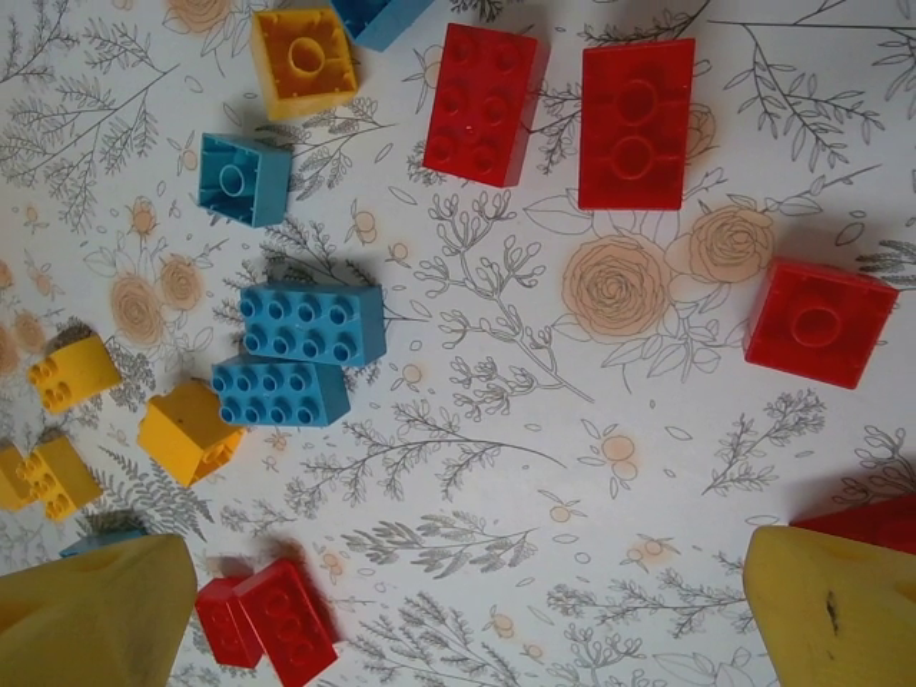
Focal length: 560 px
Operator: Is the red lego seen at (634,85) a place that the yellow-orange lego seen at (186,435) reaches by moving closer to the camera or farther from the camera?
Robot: closer
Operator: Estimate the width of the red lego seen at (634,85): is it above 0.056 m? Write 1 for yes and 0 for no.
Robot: 0
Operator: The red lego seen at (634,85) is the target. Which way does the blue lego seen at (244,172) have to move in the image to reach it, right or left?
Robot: right
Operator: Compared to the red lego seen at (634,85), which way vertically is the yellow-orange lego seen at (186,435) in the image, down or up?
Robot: down
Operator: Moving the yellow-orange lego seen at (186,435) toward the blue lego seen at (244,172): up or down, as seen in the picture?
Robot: up
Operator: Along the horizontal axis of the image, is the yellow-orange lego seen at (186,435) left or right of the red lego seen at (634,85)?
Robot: left
